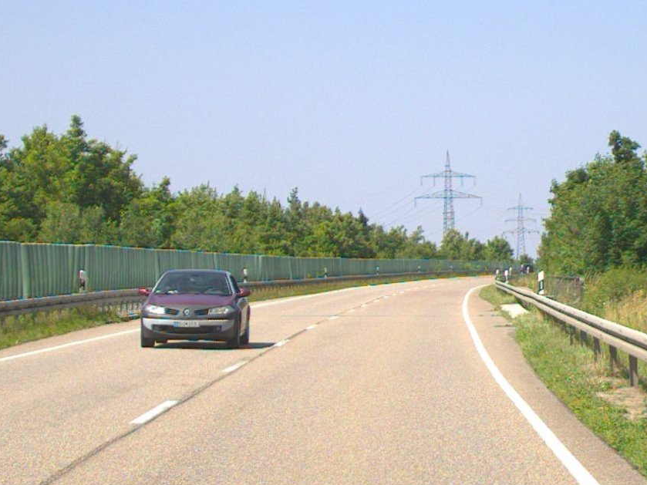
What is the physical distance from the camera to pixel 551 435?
22.8 metres

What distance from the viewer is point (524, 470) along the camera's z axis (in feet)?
62.5

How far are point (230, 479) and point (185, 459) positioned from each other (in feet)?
5.05

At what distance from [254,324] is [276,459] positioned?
28.0 meters

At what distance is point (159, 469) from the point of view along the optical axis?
18968mm

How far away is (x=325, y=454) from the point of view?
20.1 metres

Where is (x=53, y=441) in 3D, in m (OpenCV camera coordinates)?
(-2.19, 1.60, 21.44)

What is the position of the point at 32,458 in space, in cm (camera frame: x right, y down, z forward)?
(-214, 158, 1954)

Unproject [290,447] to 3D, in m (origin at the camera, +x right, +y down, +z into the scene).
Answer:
(-0.27, 1.62, 20.95)

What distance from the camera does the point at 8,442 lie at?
21.6 metres

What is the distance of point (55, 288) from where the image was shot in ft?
192

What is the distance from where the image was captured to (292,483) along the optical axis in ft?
57.7

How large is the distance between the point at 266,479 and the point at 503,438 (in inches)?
174

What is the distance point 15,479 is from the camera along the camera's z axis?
58.8 ft

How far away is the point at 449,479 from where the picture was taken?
716 inches

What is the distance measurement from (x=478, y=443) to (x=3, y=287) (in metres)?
30.4
